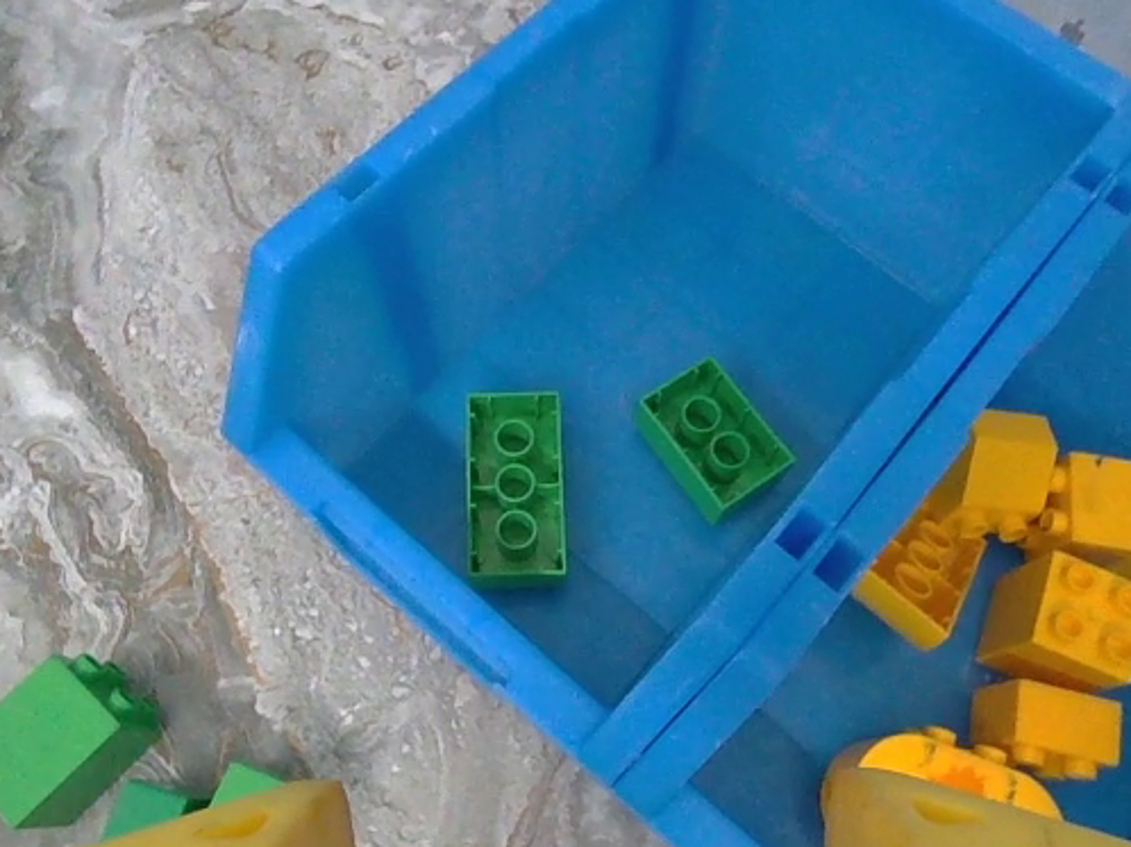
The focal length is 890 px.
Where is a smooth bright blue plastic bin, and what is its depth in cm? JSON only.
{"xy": [534, 166], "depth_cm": 28.8}
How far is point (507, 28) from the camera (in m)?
0.392
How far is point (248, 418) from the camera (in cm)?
25.2
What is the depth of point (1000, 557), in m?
0.313
